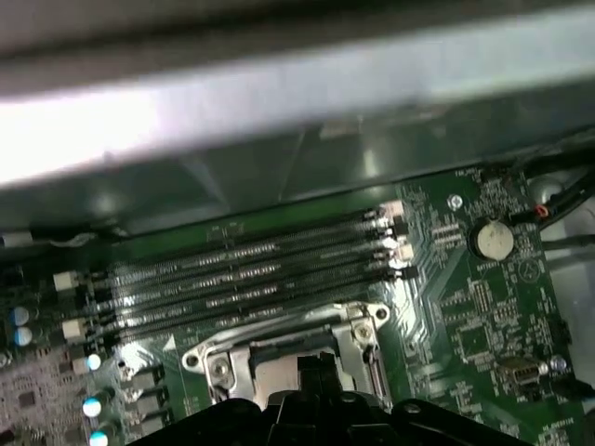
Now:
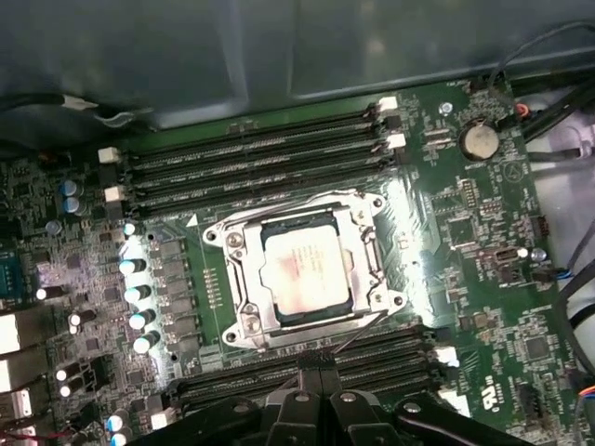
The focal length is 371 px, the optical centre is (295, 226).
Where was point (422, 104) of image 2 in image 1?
[429, 197]
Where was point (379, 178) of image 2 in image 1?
[383, 285]
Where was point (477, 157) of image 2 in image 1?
[491, 259]
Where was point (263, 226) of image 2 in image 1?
[252, 349]
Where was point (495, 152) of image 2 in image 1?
[509, 253]
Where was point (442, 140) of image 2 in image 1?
[452, 238]
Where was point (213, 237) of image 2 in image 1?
[194, 362]
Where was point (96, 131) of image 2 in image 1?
[51, 248]
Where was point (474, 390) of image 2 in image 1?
out of view
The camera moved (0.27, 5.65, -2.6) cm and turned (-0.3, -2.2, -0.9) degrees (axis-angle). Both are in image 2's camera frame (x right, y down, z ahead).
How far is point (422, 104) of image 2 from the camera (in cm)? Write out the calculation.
In image 1: (429, 197)
Lens distortion: small
With the camera's turn undone = (429, 197) rotated by (0.3, 2.2, 0.9) degrees = (446, 197)
Shift in y = 197 - 104 = 93 px
Pixels from centre = 197 - 226 = -29 px
Depth = (focal length × move down - pixels from centre × move ahead) / shift = (371 × 5.65 - (-29) × (-2.6)) / 93 = (2096.15 - 75.4) / 93 = 2020.75 / 93 = 21.7 cm
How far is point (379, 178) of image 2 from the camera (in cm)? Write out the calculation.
In image 1: (383, 285)
Lens distortion: small
With the camera's turn undone = (383, 285) rotated by (0.3, 2.2, 0.9) degrees = (397, 285)
Shift in y = 285 - 178 = 107 px
Pixels from centre = 285 - 226 = 59 px
Depth = (focal length × move down - pixels from centre × move ahead) / shift = (371 × 5.65 - 59 × (-2.6)) / 107 = (2096.15 - (-153.4)) / 107 = 2249.55 / 107 = 21.0 cm
